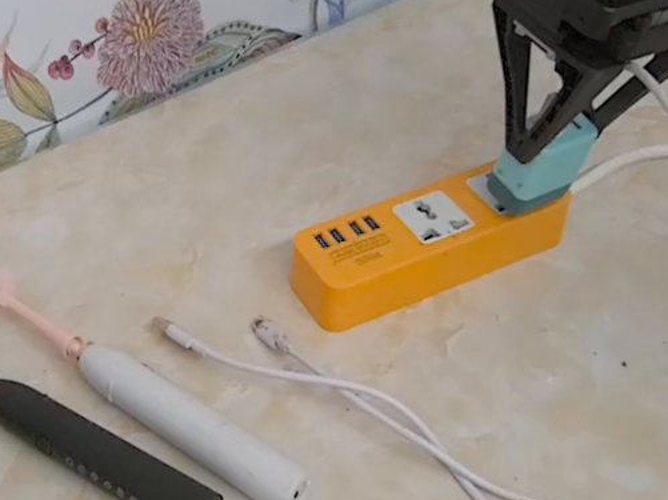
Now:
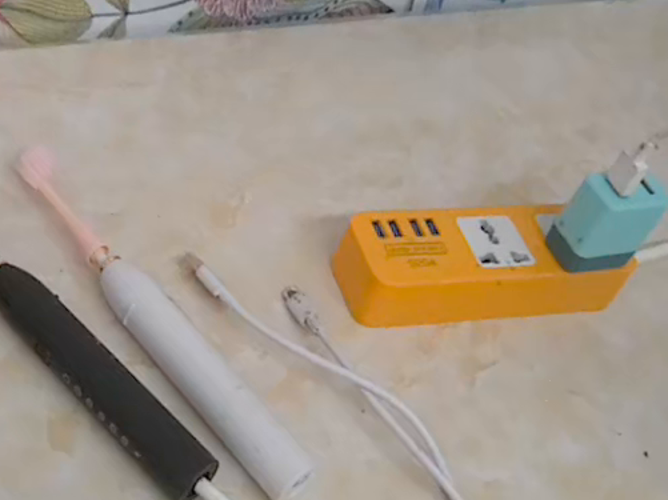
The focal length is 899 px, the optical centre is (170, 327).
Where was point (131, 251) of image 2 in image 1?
[102, 333]
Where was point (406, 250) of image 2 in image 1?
[351, 251]
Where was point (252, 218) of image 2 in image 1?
[207, 267]
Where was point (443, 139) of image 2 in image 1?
[368, 138]
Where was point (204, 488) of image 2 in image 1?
out of view
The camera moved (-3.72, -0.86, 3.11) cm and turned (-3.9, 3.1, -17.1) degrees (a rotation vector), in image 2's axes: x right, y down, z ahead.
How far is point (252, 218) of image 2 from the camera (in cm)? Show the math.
In image 1: (207, 267)
Lens distortion: small, but non-square pixels can throw off triangulation
Depth by eye ≈ 49.4 cm
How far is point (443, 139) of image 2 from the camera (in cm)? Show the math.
In image 1: (368, 138)
Lens distortion: small, but non-square pixels can throw off triangulation
Depth by eye ≈ 57.2 cm
